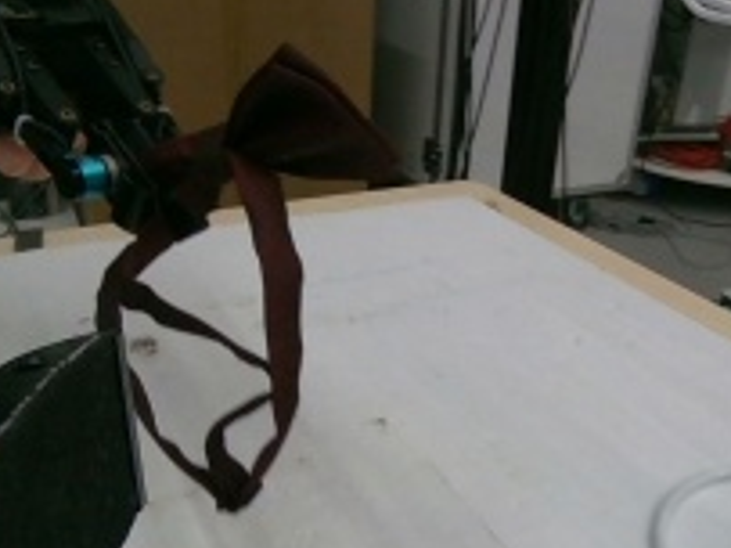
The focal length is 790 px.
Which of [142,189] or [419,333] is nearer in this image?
[142,189]

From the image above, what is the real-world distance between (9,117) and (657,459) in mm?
319

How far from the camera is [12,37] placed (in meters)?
0.314

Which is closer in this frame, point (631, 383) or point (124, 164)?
point (124, 164)

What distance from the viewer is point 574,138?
8.600 feet

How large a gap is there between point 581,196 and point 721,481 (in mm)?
2637

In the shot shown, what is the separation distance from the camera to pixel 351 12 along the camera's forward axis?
212.5 centimetres

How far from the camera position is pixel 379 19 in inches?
102.54

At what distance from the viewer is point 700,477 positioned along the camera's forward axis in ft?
1.164

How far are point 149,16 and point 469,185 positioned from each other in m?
1.345

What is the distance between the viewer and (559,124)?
61.35 inches

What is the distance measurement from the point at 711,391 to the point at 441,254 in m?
0.242

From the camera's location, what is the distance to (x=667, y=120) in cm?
325.9

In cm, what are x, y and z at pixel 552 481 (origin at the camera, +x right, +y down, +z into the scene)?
(8.8, 9.7, 35.7)

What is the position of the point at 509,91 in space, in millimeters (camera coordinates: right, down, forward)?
(320, -397, 1731)

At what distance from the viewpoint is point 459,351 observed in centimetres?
46.9

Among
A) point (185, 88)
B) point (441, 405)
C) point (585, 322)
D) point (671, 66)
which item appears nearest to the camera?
point (441, 405)

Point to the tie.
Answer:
[271,167]
